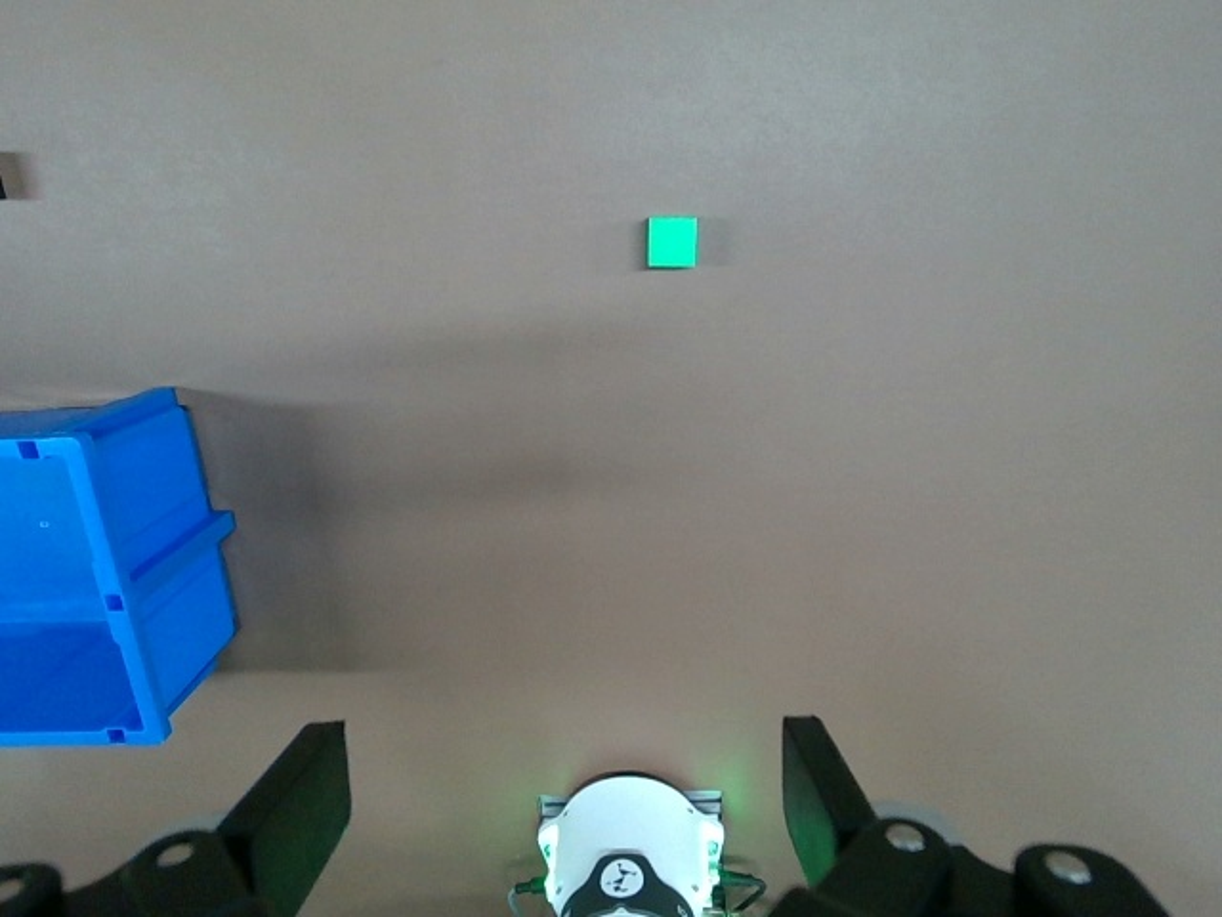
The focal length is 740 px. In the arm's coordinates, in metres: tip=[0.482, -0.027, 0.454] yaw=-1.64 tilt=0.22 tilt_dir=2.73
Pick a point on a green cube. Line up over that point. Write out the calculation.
Green cube: pixel (673, 234)
Going straight down, the gripper lands at: (637, 357)
Offset right in the picture ≈ 0.026 m
Offset up in the picture ≈ 0.095 m
Picture right, in the arm's axes = (cos(yaw), sin(yaw)) = (cos(-1.64), sin(-1.64)) = (-0.069, -0.998)
Picture up, in the arm's axes = (-sin(yaw), cos(yaw)) = (0.998, -0.069)
Move = offset right * picture right + offset up * picture up = 0.026 * (-0.069, -0.998) + 0.095 * (0.998, -0.069) = (0.093, -0.033) m
Goal = tip + move = (0.482, -0.027) + (0.093, -0.033) = (0.575, -0.060) m
Length of the move = sqrt(0.093^2 + (-0.033)^2) = 0.099 m
Lined up before the move (within 0.02 m)? 0.099 >= 0.02, so no
